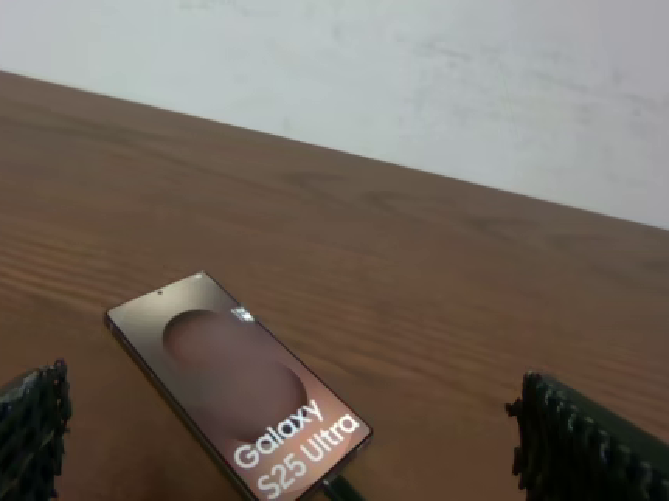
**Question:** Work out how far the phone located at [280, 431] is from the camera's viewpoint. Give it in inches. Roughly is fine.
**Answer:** 11 inches

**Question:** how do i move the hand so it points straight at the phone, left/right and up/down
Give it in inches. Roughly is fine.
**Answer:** 0 inches to the left, then 6 inches down

